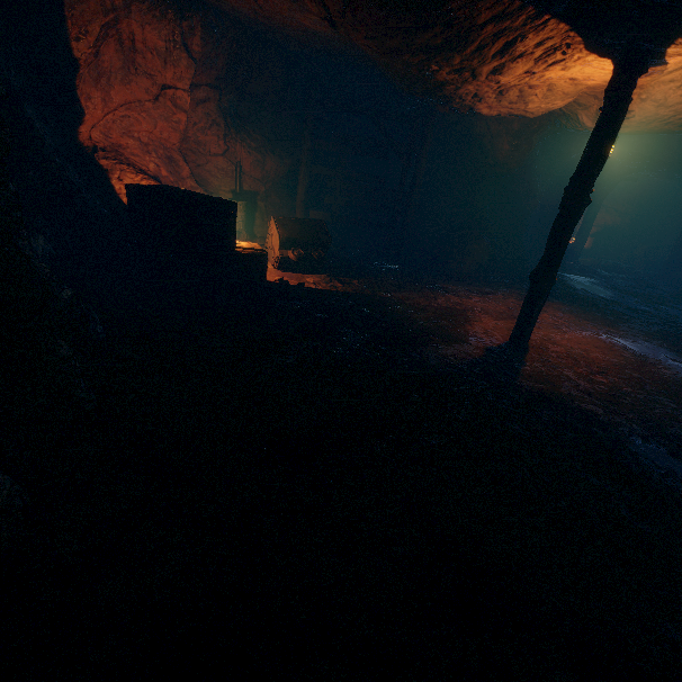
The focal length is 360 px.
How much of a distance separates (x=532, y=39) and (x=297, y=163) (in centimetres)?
778

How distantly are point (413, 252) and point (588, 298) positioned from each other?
573cm

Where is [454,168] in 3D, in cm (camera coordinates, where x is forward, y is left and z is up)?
(1222, -384, 588)

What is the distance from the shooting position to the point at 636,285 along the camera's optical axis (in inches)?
611

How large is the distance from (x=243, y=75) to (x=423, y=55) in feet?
19.4

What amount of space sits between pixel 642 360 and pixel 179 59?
11.7 metres

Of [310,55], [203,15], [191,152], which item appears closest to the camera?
[203,15]

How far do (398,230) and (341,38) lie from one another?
20.4ft

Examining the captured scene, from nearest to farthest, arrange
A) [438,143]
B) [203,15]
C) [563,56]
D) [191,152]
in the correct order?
[563,56] → [203,15] → [191,152] → [438,143]

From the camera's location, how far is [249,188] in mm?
11661

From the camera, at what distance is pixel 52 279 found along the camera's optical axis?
445cm

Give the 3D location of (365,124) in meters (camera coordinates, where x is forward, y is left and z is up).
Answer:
(11.86, -0.80, 7.15)

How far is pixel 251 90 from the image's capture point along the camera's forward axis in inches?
403

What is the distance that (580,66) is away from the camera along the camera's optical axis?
6.39m

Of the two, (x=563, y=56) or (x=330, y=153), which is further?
(x=330, y=153)

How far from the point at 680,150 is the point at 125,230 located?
17.2m

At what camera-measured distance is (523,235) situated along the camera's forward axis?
14.1 m

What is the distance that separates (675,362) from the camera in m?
7.50

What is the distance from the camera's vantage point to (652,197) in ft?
66.0

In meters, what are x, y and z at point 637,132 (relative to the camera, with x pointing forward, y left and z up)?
(9.00, -7.40, 5.23)

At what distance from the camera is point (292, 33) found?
26.3 feet

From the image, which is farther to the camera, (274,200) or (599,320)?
(274,200)

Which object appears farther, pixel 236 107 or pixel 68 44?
pixel 236 107
